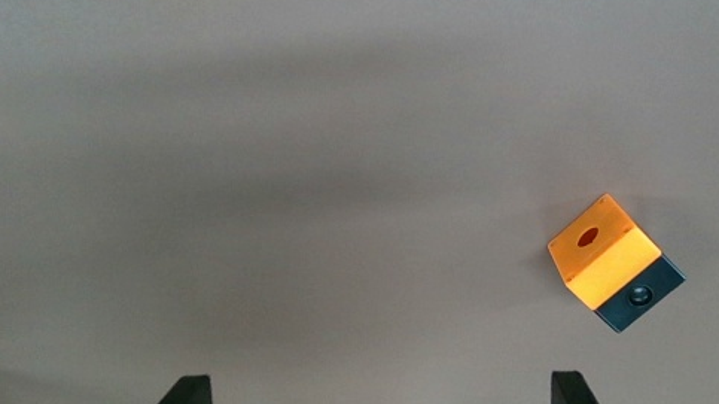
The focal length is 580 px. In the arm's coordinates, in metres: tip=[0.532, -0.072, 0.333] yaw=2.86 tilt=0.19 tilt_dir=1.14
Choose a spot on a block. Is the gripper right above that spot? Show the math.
Block: pixel (611, 264)
Going straight down, the gripper lands at: (414, 122)
Error right in the image: about 0.152 m
Error up in the image: about -0.098 m
Image right, in the arm's axes = (cos(yaw), sin(yaw)) = (cos(2.86), sin(2.86)) = (-0.961, 0.278)
Image up, in the arm's axes = (-sin(yaw), cos(yaw)) = (-0.278, -0.961)
Move = error right * image right + error up * image up = 0.152 * (-0.961, 0.278) + (-0.098) * (-0.278, -0.961) = (-0.119, 0.136) m
Goal = tip + move = (0.532, -0.072) + (-0.119, 0.136) = (0.413, 0.064) m
Length of the move = sqrt((-0.119)^2 + 0.136^2) = 0.181 m
Lined up (within 0.02 m)? 0.181 >= 0.02, so no
